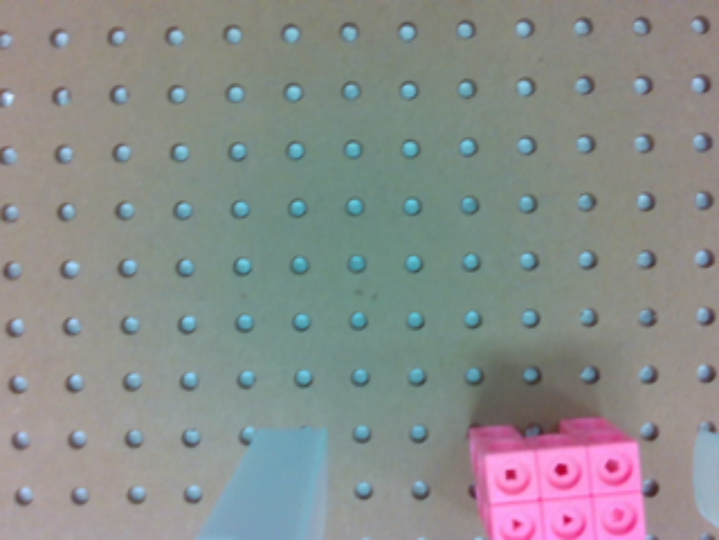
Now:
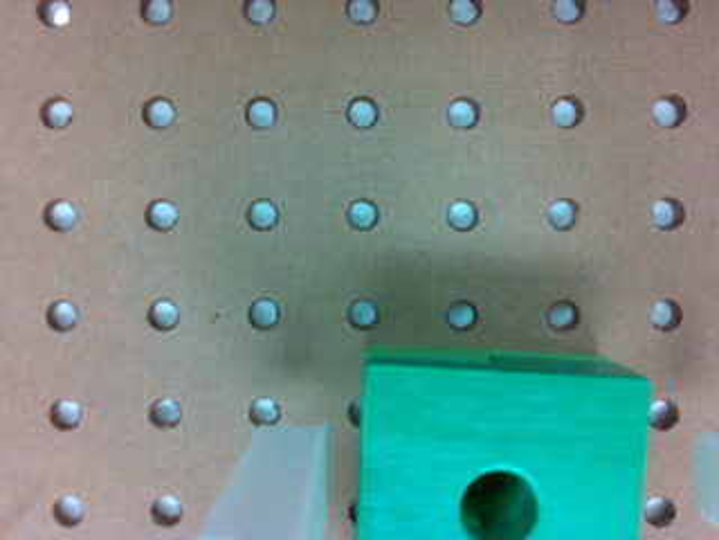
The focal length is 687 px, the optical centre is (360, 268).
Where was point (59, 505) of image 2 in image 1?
out of view
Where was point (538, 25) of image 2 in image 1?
[230, 447]
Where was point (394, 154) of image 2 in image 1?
[153, 518]
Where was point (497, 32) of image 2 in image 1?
[208, 451]
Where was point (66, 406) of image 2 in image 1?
out of view
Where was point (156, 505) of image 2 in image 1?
out of view
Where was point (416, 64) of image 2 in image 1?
[164, 469]
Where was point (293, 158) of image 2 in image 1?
[97, 521]
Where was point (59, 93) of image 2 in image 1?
out of view
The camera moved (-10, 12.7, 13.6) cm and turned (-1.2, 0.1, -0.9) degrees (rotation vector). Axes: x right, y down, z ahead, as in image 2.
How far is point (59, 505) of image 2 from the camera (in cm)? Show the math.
Match in image 1: out of view, so can't triangulate
Depth ~ 17.3 cm
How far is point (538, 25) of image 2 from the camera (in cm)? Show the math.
Match in image 1: (230, 447)
Lens distortion: small
Without the rotation = (230, 447) rotated by (1.2, -0.1, 0.9) degrees = (227, 430)
Shift in y = 430 - 25 = 405 px
Pixels from centre = 430 - 268 = 162 px
Depth = (focal length * move down - pixels from centre * move ahead) / shift = (687 * 12.7 - 162 * 13.6) / 405 = (8724.9 - 2203.2) / 405 = 6521.7 / 405 = 16.1 cm
